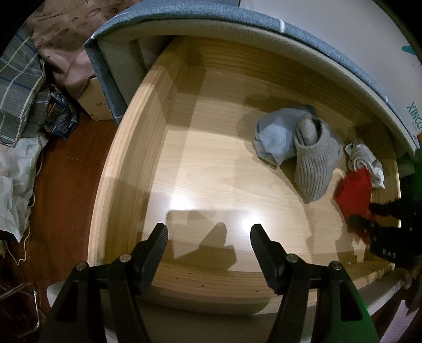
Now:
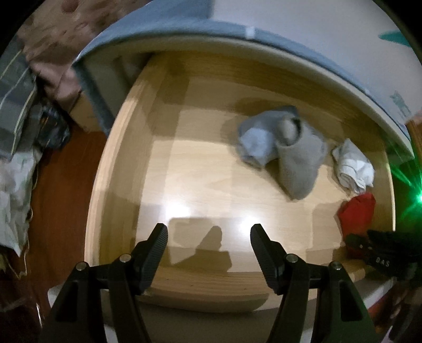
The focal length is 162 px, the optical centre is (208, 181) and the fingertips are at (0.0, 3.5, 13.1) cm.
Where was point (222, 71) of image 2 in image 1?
[242, 64]
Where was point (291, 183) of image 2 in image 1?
[306, 184]
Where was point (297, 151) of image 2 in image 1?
[315, 152]
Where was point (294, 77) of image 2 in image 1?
[315, 77]
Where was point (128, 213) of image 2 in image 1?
[137, 204]
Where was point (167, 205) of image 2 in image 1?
[178, 198]
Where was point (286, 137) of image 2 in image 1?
[306, 136]
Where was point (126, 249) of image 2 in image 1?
[132, 242]
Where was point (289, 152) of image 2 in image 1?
[308, 152]
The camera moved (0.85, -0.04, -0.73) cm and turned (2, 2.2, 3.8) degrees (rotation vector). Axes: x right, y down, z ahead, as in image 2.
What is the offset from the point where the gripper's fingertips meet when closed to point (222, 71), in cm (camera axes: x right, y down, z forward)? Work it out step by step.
Match in image 1: (242, 64)
Lens distortion: too large to triangulate
Depth by eye ≈ 20.8 cm
Right of the camera ≈ 2.2 cm
Down from the camera ≈ -17.0 cm
Offset = (right, down, depth) - fingertips = (2.2, -17.0, 20.8) - (0.0, 3.5, 13.1) = (2.2, -20.5, 7.7) cm
Would the fingertips close on that exact spot? no
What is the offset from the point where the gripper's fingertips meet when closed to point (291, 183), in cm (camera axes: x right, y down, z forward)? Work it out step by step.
Match in image 1: (306, 184)
Lens distortion: too large to triangulate
Depth by eye ≈ 16.8 cm
Right of the camera ≈ 9.4 cm
Down from the camera ≈ 0.3 cm
Offset = (right, down, depth) - fingertips = (9.4, 0.3, 16.8) - (0.0, 3.5, 13.1) = (9.4, -3.2, 3.7) cm
Would the fingertips close on that exact spot? no
